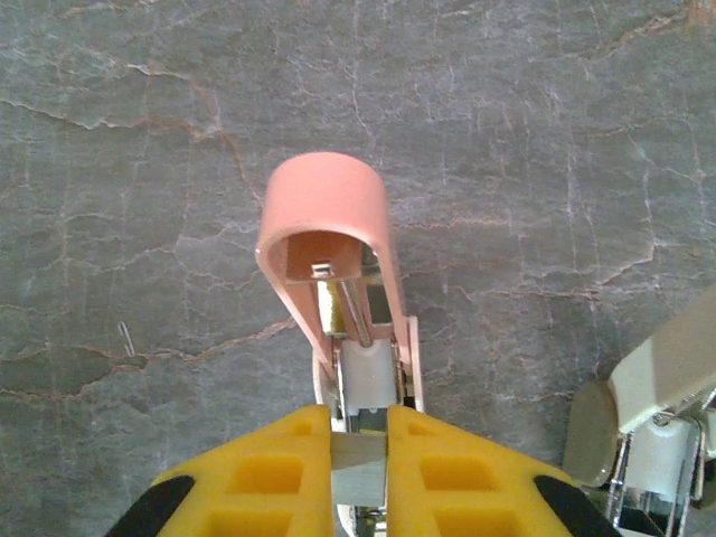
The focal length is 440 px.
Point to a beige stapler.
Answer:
[649,392]

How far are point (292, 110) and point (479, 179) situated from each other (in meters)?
0.06

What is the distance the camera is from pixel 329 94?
141 mm

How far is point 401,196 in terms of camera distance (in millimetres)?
136

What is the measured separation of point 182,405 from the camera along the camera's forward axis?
0.461ft

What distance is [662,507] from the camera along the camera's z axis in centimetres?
10.4

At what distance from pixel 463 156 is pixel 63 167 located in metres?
0.14

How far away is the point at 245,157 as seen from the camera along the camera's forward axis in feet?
0.47

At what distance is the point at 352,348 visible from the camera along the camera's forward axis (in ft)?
0.37

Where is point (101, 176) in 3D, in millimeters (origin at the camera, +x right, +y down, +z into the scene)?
(-90, -31, 150)

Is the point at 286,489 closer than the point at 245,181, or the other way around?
the point at 286,489

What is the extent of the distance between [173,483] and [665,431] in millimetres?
106

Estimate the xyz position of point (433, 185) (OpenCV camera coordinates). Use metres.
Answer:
(0.022, -0.024, 0.134)

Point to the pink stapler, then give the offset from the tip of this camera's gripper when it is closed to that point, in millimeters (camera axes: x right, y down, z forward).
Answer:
[327, 213], offset (-6, -43, -26)

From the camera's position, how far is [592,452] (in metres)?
0.11

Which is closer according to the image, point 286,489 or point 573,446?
point 286,489

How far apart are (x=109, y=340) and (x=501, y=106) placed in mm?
148

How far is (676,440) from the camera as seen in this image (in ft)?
0.33

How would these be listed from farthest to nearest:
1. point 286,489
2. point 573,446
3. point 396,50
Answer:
point 396,50
point 573,446
point 286,489
